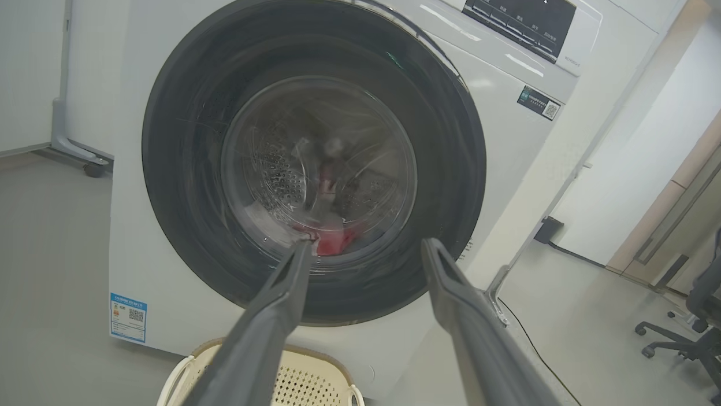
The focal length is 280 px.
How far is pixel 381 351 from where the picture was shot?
1.699 ft

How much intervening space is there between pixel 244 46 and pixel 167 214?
22.7 cm

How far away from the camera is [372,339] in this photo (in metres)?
0.505

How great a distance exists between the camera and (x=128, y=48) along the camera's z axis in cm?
31.8

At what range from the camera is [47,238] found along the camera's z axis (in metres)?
0.549

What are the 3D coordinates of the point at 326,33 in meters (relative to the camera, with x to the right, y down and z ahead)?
(-0.036, -0.177, 0.300)

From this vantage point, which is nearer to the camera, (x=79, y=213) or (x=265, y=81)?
(x=265, y=81)

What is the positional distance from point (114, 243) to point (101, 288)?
0.690 ft

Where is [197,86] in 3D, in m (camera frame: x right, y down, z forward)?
(-0.187, -0.135, 0.327)

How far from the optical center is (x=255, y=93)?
356mm

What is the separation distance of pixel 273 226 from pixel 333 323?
0.594 ft

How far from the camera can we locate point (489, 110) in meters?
0.346

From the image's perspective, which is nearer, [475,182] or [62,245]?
[475,182]

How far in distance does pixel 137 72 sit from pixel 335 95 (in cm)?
23.5

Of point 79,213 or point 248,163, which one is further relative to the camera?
point 79,213

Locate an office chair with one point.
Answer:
(703, 319)

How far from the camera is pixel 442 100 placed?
1.067 ft

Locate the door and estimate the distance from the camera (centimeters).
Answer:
(181, 140), 34.3 centimeters

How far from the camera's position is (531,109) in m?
0.343
